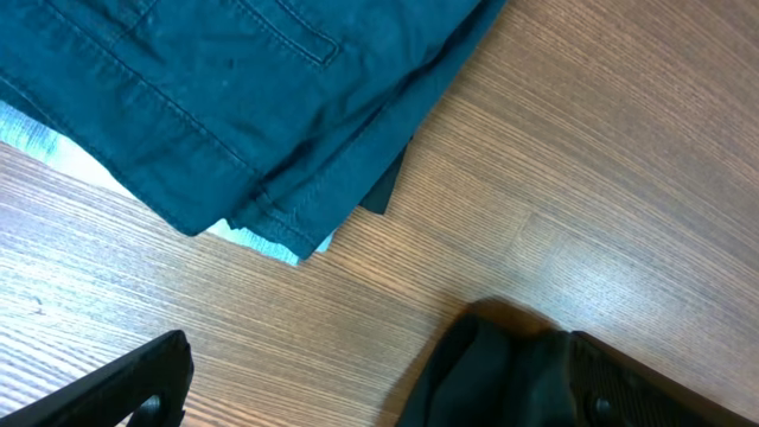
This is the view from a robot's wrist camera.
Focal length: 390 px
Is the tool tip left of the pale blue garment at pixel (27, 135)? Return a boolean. False
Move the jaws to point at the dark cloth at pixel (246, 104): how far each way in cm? Left 5.6 centimeters; up 4.3 centimeters
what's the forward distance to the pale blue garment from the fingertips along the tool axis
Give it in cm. Approx. 12.5 centimeters
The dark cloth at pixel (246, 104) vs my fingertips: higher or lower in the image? Higher
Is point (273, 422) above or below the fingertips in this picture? Below
